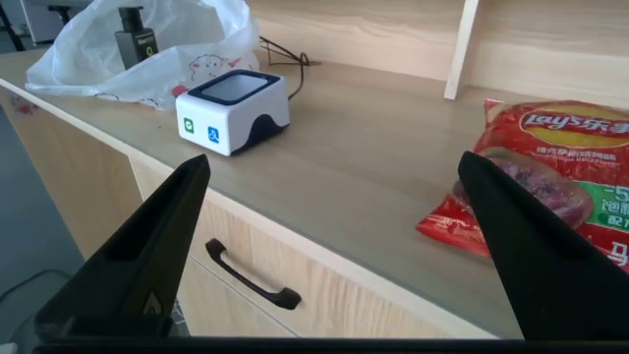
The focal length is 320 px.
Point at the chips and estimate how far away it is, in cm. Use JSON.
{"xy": [550, 168], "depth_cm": 22.7}
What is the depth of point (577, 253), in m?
0.077
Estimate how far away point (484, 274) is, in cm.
20.7
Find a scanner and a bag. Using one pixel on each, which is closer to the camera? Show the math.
Scanner: at (233, 111), depth: about 35.0 cm
Bag: at (201, 64), depth: about 49.8 cm
Comparison: 35.0 < 49.8
Closer: scanner
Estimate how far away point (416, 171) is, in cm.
31.3
